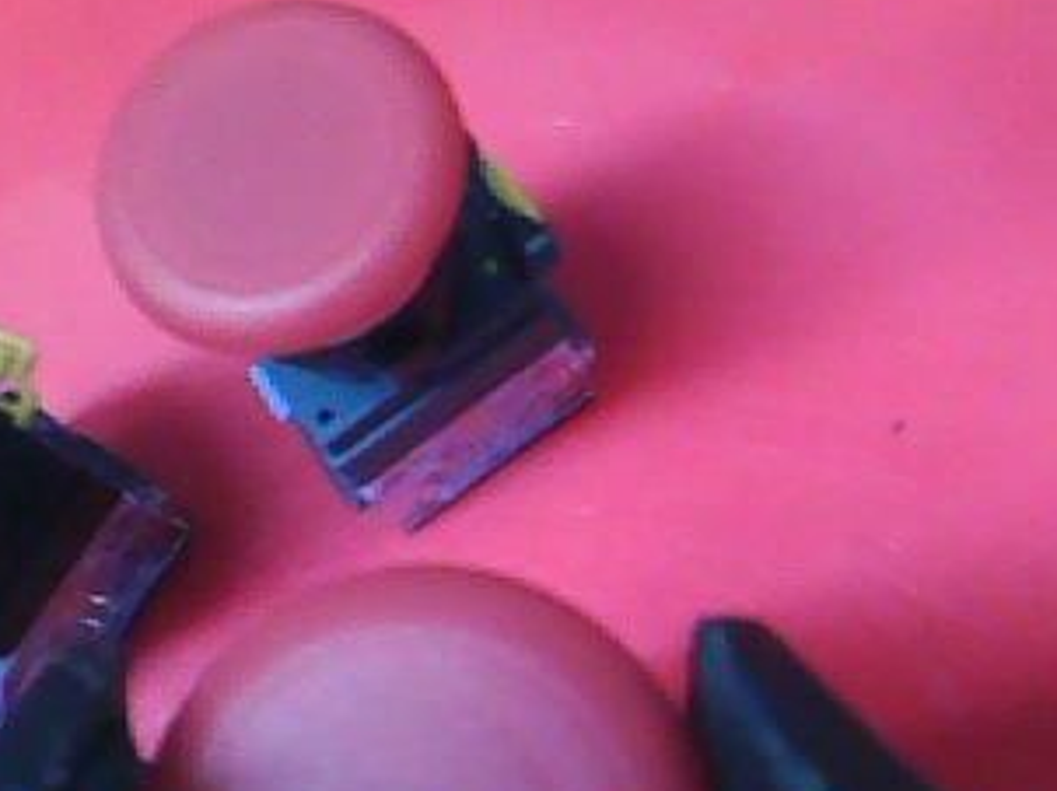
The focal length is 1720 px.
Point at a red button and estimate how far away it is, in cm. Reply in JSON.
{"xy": [285, 159], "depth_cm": 17.3}
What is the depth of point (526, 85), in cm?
25.4
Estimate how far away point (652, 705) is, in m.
0.107
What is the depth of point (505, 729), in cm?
10.5
